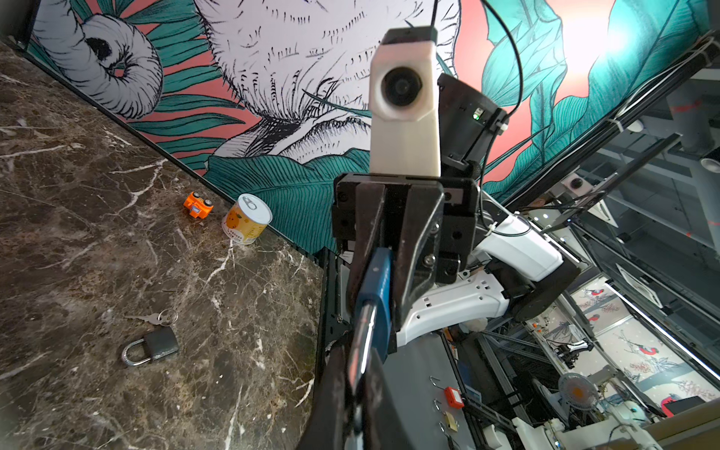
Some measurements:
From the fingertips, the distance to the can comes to 43.3 cm.
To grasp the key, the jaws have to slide left.
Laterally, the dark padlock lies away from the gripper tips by 22.5 cm to the left.
